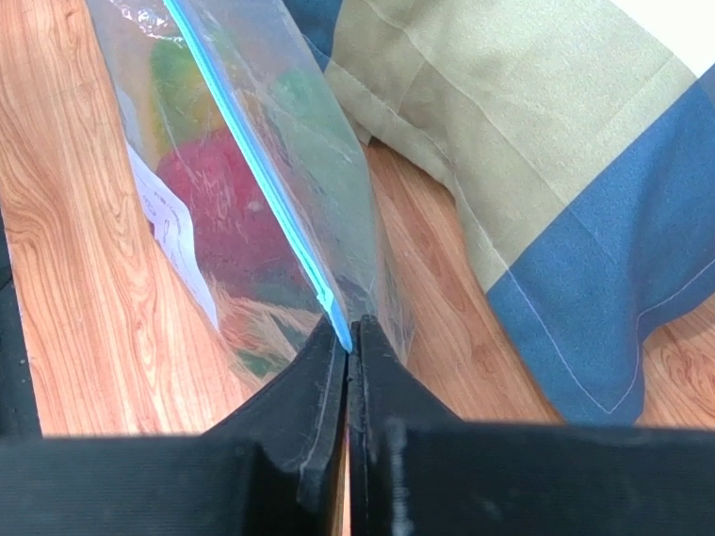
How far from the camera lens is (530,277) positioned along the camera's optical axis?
32.2cm

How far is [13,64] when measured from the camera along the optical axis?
0.50 meters

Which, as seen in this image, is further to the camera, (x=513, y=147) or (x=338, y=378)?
(x=513, y=147)

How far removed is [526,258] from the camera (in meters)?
0.32

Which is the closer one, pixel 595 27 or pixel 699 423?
pixel 595 27

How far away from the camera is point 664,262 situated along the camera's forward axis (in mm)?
305

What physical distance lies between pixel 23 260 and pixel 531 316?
341mm

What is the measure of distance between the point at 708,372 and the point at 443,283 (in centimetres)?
15.8

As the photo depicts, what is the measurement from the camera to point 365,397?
3.66 inches

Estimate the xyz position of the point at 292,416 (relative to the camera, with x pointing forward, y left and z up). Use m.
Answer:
(0.085, 0.009, -0.021)

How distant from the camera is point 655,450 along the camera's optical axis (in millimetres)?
34

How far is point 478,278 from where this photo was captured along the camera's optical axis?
348 mm

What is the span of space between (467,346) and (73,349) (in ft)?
0.82

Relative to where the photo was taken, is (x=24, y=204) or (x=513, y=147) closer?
(x=513, y=147)

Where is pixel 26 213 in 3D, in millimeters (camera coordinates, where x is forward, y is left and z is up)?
(435, 241, 40)

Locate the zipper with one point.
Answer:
(233, 120)

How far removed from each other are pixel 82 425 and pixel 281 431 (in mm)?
334

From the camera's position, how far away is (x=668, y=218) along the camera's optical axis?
29.6 cm
